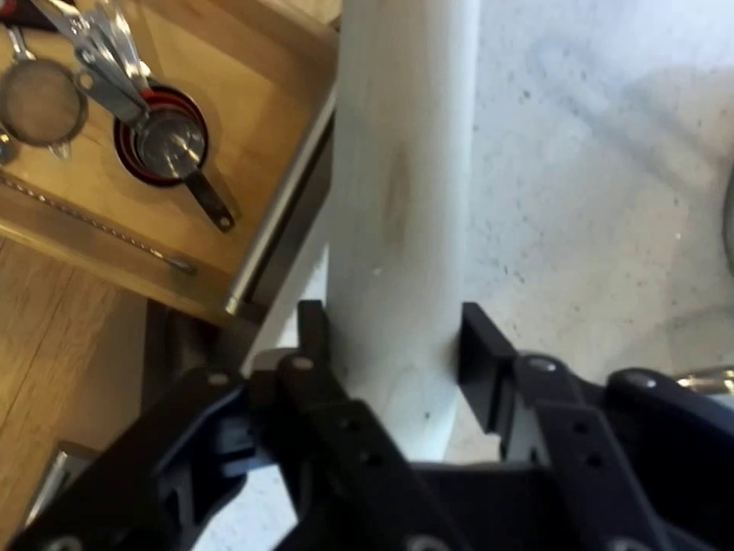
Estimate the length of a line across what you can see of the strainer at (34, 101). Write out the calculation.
True size ≈ 7.8 cm
Edge pixels: (19, 141), (52, 60)
Size in the image = √((52 - 19)² + (141 - 60)²) = 87 px
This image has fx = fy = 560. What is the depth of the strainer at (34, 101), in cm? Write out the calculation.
Distance from the camera = focal length · true size / size in the image = 560 · 7.8 / 87 = 50.2 cm
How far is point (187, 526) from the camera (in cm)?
10.0
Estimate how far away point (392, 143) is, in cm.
14.3
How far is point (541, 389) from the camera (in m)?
0.116
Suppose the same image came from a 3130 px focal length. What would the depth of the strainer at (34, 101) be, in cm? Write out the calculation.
Distance from the camera = focal length · true size / size in the image = 3130 · 7.8 / 87 = 280.6 cm
